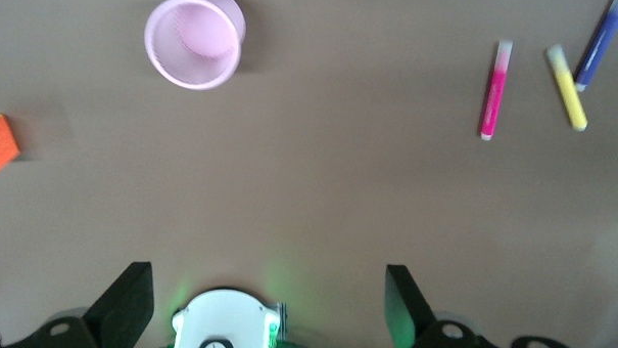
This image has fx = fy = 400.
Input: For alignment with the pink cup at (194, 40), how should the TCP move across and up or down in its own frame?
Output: Left: 4.3 in / up: 6.0 in.
